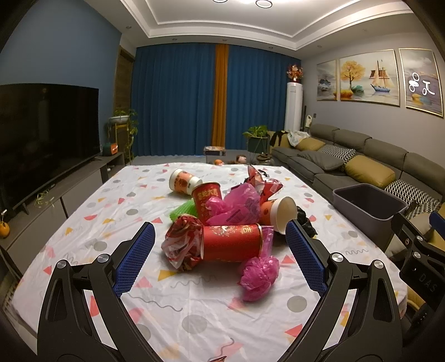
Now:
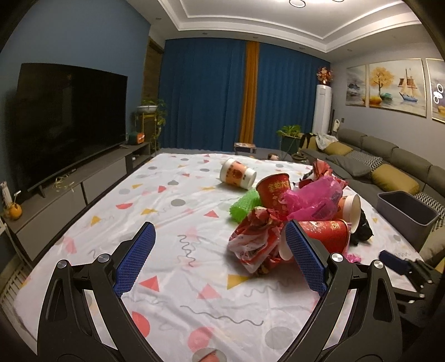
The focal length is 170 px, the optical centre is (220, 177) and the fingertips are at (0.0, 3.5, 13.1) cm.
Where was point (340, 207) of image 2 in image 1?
[267, 210]
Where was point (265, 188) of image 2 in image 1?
[196, 196]
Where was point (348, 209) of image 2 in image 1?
[274, 212]
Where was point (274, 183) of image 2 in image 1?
[201, 192]
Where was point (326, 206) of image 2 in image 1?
[240, 212]
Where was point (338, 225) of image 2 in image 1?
[250, 230]
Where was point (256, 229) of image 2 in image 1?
[175, 233]
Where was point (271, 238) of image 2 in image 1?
[191, 240]
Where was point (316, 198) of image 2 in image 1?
[234, 204]
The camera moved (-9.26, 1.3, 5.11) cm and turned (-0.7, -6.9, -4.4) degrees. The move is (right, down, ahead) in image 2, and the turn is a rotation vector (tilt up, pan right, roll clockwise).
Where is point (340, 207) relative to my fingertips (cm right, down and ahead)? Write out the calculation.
Same point in image 1: (267, 210)
Lens distortion: too large to triangulate
Estimated depth ≈ 24.8 cm
Right of the camera ≈ 21.5 cm
Down from the camera ≈ 5.3 cm
Offset = (right, down, depth) − fingertips = (21.5, 5.3, 24.8) − (0.0, 3.5, 13.1) = (21.5, 1.8, 11.7) cm
Would the fingertips close on that exact spot? no
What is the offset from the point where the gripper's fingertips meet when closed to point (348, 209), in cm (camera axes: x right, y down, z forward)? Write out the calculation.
Same point in image 1: (274, 212)
Lens distortion: too large to triangulate
Estimated depth ≈ 23.2 cm
Right of the camera ≈ 22.3 cm
Down from the camera ≈ 5.7 cm
Offset = (right, down, depth) − fingertips = (22.3, 5.7, 23.2) − (0.0, 3.5, 13.1) = (22.3, 2.2, 10.1) cm
Would the fingertips close on that exact spot? no
